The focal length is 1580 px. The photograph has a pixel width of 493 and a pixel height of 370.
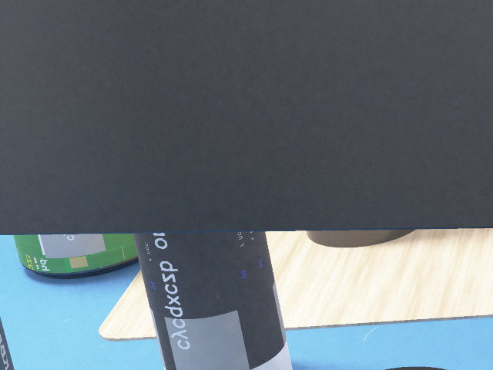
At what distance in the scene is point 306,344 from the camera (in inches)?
24.06

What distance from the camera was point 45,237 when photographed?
0.709 metres

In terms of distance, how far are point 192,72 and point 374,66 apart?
0.180 feet

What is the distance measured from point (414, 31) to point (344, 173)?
4.8 centimetres

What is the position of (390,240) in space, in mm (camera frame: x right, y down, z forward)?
(62, 24, 688)

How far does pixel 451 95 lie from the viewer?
0.420m

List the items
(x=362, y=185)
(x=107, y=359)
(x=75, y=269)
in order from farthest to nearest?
(x=75, y=269)
(x=107, y=359)
(x=362, y=185)

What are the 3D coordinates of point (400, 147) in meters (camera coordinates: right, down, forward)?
(0.042, -0.010, 0.432)

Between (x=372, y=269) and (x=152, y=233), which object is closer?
(x=152, y=233)

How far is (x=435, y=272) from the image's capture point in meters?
0.649

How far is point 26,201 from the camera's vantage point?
491 mm

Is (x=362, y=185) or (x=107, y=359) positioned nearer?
(x=362, y=185)

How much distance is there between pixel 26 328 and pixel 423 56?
30.9 centimetres

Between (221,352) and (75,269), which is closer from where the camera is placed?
(221,352)

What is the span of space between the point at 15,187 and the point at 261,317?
0.383 feet

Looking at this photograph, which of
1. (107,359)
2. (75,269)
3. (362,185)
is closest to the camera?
(362,185)

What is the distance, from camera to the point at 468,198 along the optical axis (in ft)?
1.410

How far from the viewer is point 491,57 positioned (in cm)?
41.2

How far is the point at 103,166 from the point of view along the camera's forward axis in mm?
474

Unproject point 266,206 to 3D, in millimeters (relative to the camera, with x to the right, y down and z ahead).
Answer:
(6, 6, 457)

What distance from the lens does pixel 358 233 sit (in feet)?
2.252

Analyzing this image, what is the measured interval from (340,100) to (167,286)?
0.480ft
